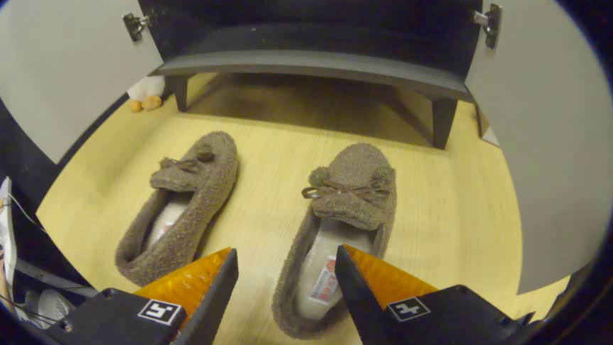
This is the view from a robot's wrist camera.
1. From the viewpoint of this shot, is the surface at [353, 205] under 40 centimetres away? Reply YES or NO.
YES
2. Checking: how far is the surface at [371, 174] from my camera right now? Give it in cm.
It's 21 centimetres away.
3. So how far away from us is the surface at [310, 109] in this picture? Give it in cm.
Its depth is about 35 centimetres.
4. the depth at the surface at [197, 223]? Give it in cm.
Looks like 19 centimetres.
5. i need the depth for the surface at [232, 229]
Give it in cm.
Looks like 24 centimetres.
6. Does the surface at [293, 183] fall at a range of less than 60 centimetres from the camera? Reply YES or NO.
YES
